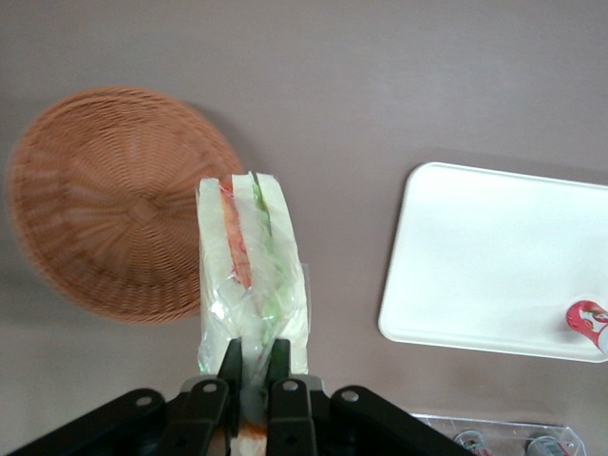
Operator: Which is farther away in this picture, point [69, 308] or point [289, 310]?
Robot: Point [69, 308]
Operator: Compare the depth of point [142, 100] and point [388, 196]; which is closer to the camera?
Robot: Point [142, 100]
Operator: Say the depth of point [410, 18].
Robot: Around 0.441 meters
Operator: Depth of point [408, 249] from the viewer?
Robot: Around 0.518 meters
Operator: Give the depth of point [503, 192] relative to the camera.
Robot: Around 0.499 meters
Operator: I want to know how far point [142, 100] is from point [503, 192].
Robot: Around 0.470 meters
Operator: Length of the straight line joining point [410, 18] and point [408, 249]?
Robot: Around 0.292 meters
